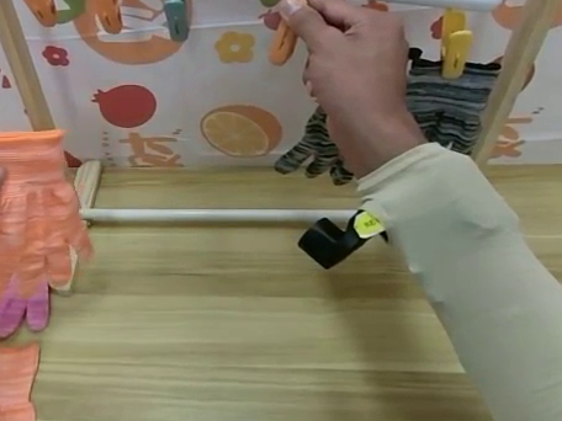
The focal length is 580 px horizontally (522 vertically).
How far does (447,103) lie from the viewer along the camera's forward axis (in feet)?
1.67

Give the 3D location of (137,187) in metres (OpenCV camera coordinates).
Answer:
(-0.184, -0.030, 0.739)

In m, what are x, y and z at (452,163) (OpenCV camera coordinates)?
(0.096, -0.032, 0.363)

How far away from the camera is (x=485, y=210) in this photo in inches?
14.09

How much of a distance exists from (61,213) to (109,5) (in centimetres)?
20.8

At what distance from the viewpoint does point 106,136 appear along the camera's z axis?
70.4cm

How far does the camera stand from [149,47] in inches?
23.13

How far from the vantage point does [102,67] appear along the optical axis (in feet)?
1.97

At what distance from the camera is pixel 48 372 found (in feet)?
1.76

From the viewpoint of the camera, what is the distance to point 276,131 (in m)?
0.74

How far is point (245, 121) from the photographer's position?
2.316ft

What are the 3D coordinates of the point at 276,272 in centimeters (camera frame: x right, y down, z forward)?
(-0.7, 7.2, 65.4)

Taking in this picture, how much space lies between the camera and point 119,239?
65.3 centimetres

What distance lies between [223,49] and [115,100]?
14.7 cm
